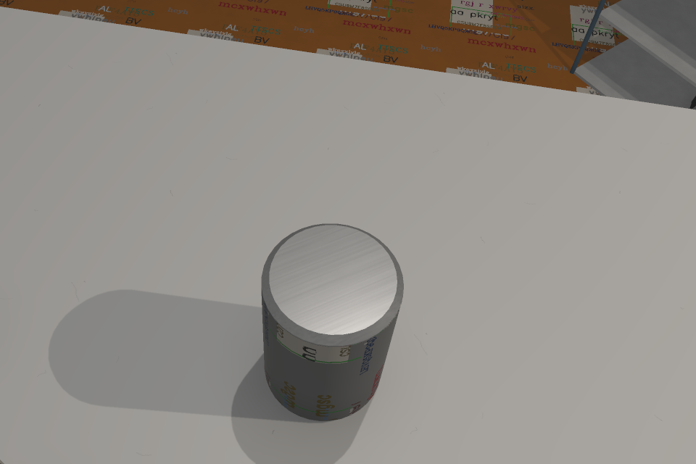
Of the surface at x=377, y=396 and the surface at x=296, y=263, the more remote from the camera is the surface at x=377, y=396.
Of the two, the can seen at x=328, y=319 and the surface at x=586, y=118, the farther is the surface at x=586, y=118.
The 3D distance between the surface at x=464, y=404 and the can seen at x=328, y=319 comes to 0.143 metres.
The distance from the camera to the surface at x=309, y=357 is 0.368 metres.
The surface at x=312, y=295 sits 0.364 metres from the camera.
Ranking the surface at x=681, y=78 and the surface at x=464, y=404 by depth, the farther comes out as the surface at x=681, y=78.
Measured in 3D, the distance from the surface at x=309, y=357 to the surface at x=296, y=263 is 0.049 metres.
